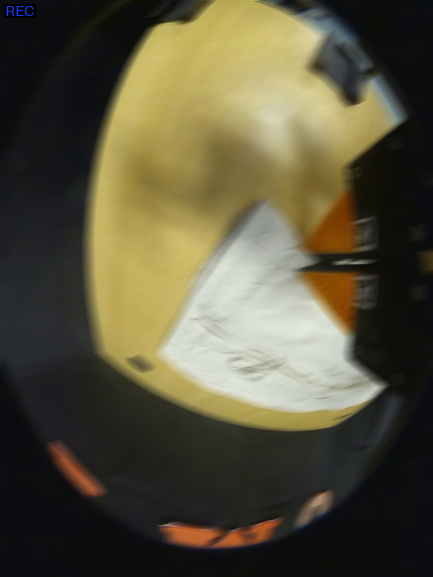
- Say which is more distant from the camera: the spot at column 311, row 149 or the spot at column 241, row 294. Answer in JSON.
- {"value": "spot at column 241, row 294"}
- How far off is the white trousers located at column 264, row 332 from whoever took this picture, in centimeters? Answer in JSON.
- {"value_cm": 20.9}
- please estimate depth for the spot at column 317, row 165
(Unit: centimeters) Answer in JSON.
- {"value_cm": 11.0}
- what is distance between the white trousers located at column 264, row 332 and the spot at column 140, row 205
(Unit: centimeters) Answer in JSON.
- {"value_cm": 20.7}
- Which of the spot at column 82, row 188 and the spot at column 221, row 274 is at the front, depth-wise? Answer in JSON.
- {"value": "spot at column 221, row 274"}
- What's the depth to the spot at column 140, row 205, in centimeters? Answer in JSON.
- {"value_cm": 17.3}
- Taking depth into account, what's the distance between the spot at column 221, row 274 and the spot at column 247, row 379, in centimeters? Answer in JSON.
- {"value_cm": 19.1}
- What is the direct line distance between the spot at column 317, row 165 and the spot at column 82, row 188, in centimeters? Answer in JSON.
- {"value_cm": 73.8}
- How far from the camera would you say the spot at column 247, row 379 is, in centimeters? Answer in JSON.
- {"value_cm": 27.7}
